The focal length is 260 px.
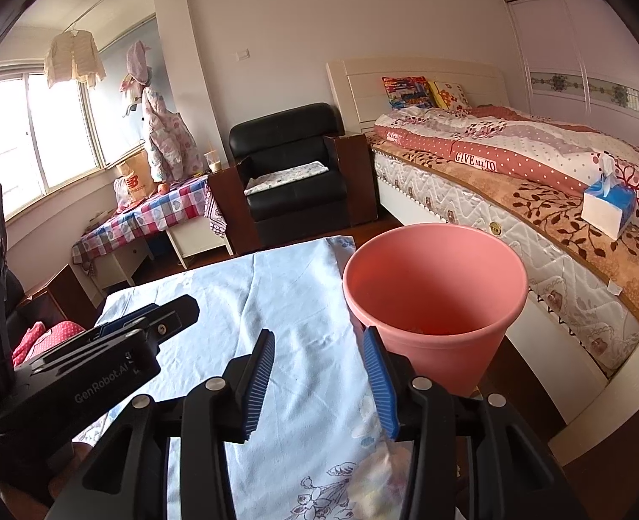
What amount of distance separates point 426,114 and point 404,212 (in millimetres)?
715

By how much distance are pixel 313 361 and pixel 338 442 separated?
3.72 inches

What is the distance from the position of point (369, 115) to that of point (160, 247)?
2.02 meters

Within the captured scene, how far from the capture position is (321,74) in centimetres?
168.6

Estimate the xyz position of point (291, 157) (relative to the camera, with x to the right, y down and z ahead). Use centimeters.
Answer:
(-19.6, -71.5, 173.0)

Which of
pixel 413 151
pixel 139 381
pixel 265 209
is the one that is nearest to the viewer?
pixel 139 381

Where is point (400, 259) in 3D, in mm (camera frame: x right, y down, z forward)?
(121, -1, 378)

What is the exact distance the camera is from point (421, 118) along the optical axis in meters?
1.24

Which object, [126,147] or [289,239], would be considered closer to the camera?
[289,239]

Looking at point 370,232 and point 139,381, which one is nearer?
point 139,381

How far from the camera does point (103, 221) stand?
151.5 cm

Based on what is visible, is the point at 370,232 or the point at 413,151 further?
the point at 370,232

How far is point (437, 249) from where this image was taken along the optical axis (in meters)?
0.37

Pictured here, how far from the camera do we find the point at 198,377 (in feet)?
0.86

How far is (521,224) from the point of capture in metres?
0.47

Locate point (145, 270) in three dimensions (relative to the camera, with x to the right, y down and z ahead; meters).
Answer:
(-1.429, 0.075, 1.799)

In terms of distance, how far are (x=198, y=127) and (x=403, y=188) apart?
1.60 m

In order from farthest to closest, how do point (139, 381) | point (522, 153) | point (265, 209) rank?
point (265, 209), point (522, 153), point (139, 381)

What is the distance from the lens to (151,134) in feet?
4.41

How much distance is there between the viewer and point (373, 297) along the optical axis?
35.8 centimetres

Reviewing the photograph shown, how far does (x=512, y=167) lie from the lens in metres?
0.50

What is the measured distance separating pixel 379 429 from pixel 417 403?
12.9 cm

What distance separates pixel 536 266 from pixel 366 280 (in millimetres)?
435
